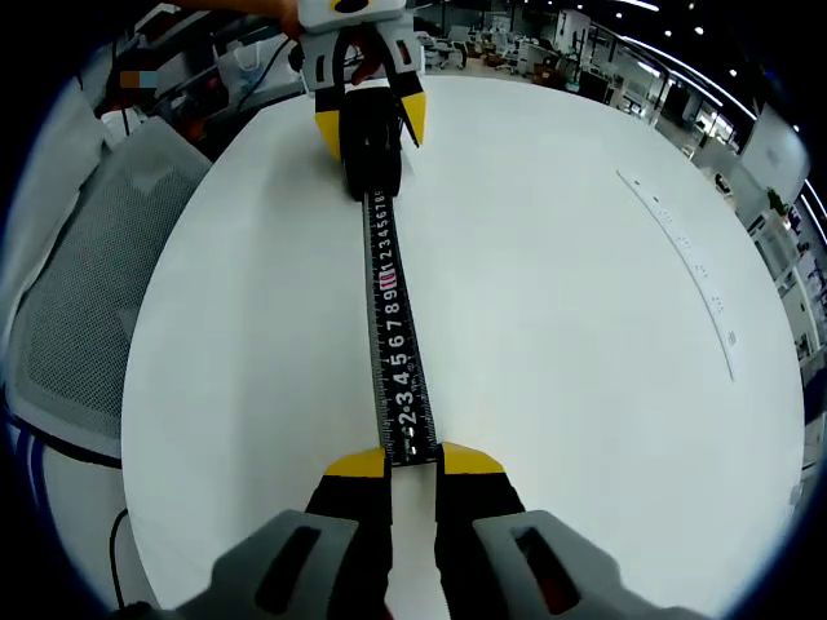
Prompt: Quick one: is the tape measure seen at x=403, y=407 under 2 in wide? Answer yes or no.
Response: yes

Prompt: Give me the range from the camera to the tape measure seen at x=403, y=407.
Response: 4.8 in

